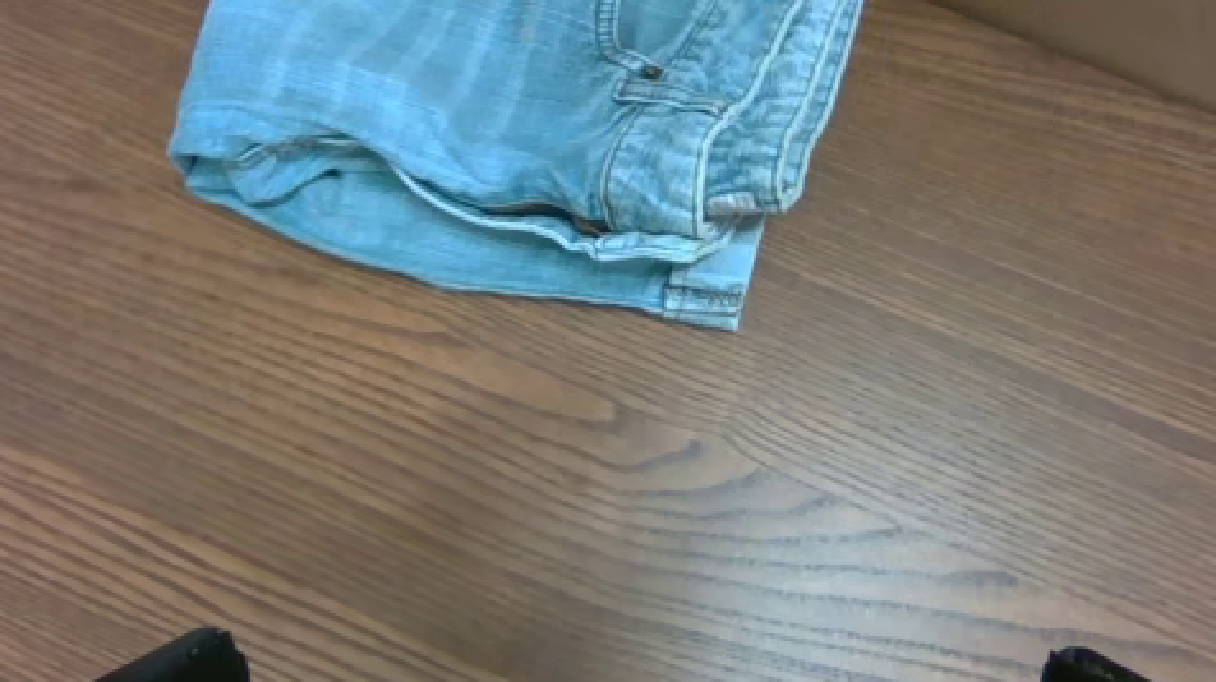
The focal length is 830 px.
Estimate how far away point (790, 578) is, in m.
0.353
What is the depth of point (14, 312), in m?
0.364
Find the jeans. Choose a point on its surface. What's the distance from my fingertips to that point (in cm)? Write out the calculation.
Where the fingertips would meet: at (639, 680), depth ≈ 9.5 cm
Jeans: at (504, 103), depth ≈ 33.7 cm
Forward = object depth − fingertip depth = 33.7 − 9.5 = 24.2 cm
Right of the fingertips ≈ -5.7 cm
Down from the fingertips ≈ -14.9 cm
Straight-line distance = √(forward² + right² + down²) = √(24.2² + (-5.7)² + (-14.9)²) = 29.0 cm
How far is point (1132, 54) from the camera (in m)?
0.398
